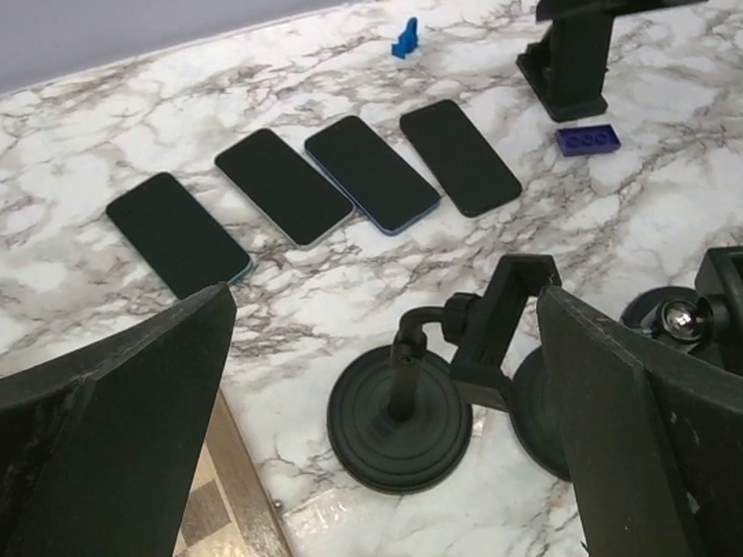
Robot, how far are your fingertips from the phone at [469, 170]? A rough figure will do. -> 42cm
